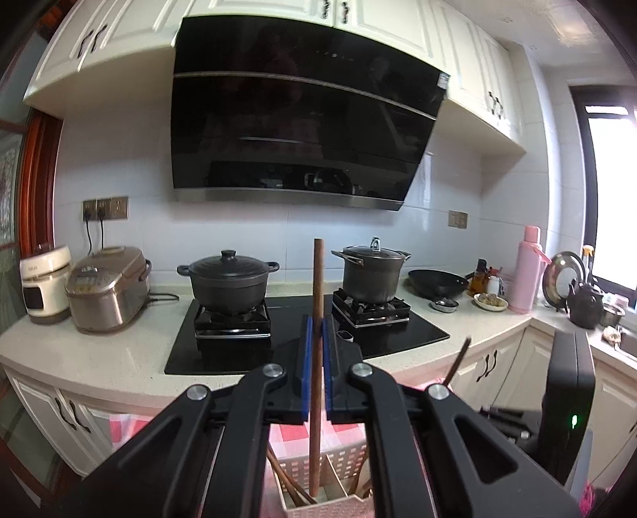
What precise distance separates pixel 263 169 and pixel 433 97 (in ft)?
2.170

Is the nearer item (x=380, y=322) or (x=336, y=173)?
(x=380, y=322)

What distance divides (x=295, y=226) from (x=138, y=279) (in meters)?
0.627

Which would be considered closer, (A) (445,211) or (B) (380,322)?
(B) (380,322)

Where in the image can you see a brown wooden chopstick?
(317,279)

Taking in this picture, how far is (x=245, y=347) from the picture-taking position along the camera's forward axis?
578 millimetres

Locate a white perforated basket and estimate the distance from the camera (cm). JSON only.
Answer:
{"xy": [342, 458], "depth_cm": 26.6}

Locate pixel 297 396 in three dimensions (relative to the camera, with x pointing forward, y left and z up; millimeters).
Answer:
(74, 7, -45)

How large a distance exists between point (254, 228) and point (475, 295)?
1019 mm

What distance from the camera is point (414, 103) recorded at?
0.670 metres

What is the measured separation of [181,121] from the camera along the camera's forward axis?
0.557 m

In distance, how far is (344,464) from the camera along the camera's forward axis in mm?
271

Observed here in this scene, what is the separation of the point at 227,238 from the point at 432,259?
103.3cm

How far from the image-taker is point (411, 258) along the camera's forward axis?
119.2 cm

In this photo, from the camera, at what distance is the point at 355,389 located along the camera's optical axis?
0.077m

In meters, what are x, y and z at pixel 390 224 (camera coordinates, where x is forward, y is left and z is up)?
(1.113, -0.342, 0.176)

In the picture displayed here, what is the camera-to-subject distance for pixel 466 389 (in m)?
0.719

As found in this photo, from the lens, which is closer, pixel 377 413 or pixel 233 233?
pixel 377 413

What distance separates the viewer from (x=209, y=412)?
0.210 ft
